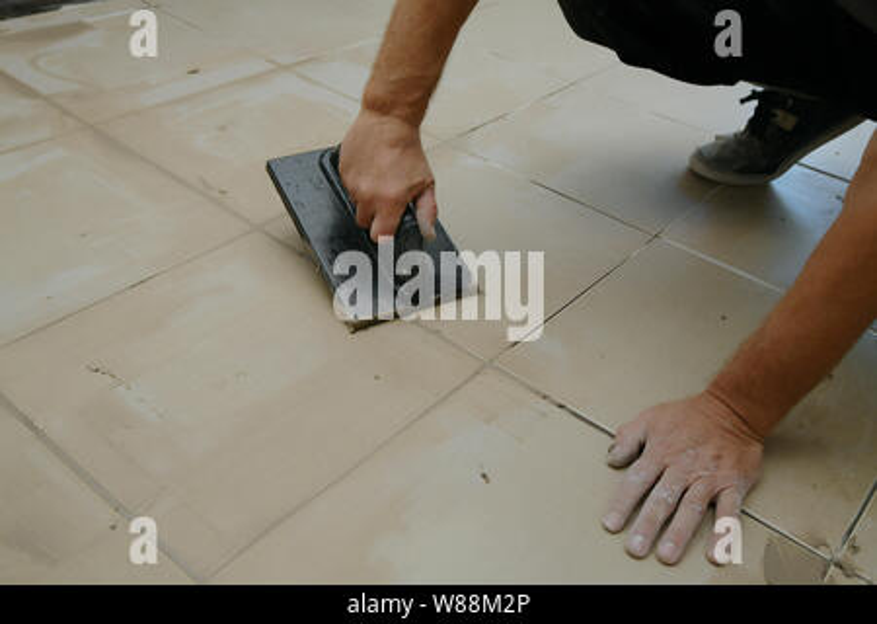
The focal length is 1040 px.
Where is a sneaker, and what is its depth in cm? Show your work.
Location: (770, 139)
Opposite edges: (694, 172), (848, 112)
Apparent size = √((848 - 694)² + (172 - 112)²) = 165 px
Physical size ≈ 22.3 cm
Depth = focal length · physical size / apparent size = 1040 · 22.3 / 165 = 140.6 cm
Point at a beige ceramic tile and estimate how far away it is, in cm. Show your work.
Location: (472, 507)
Opposite edges: (221, 578), (805, 554)
Apparent size = √((805 - 221)² + (578 - 554)²) = 584 px
Physical size ≈ 54.5 cm
Depth = focal length · physical size / apparent size = 1040 · 54.5 / 584 = 97.1 cm
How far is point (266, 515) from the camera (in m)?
0.954
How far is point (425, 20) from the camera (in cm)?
112.6
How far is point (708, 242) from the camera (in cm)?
132.3
